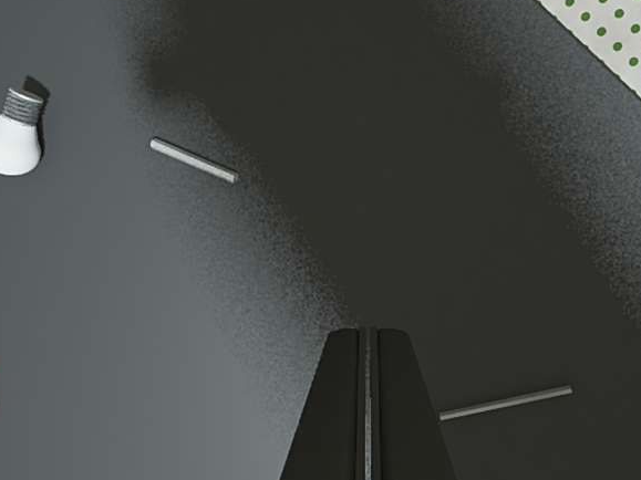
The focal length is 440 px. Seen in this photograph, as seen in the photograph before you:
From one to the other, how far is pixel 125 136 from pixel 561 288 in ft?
0.725

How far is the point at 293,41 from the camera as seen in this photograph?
7.90 inches

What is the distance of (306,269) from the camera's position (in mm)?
213

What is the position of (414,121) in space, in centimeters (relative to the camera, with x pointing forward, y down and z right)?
(18.9, -5.2, 4.2)

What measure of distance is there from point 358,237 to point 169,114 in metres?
0.110

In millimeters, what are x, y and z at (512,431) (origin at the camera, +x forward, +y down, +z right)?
(193, 90, 89)

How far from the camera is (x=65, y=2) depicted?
0.232 metres

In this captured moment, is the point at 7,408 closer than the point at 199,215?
No

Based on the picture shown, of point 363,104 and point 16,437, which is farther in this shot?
point 16,437

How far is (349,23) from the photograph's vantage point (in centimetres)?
19.3

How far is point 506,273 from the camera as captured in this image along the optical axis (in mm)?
186

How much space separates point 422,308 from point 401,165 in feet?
0.218

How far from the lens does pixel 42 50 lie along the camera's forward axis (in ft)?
0.784

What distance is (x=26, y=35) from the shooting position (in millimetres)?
241

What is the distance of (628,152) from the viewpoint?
6.54 inches

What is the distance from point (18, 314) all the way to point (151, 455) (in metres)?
0.110

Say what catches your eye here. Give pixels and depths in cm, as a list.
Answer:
- bulb (12,135): 22.7 cm

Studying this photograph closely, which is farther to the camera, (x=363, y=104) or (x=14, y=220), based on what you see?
(x=14, y=220)
